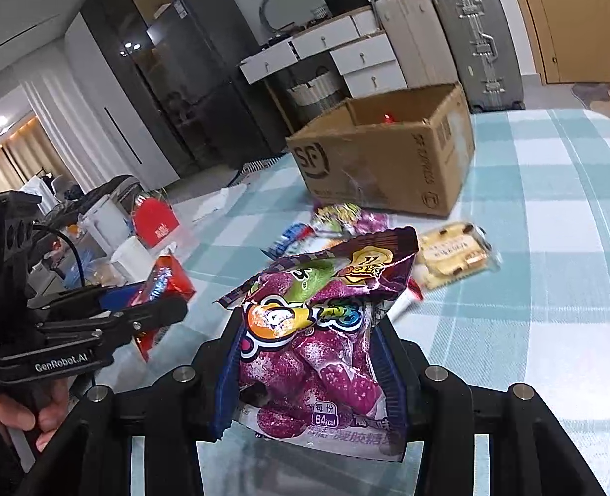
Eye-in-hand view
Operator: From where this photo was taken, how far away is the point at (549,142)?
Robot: 33 centimeters
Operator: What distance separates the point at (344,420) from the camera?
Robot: 9 centimeters
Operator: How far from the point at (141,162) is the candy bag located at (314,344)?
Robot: 398 centimeters
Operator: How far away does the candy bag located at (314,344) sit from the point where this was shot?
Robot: 10 centimeters
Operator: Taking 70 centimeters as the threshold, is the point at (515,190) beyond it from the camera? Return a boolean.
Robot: False
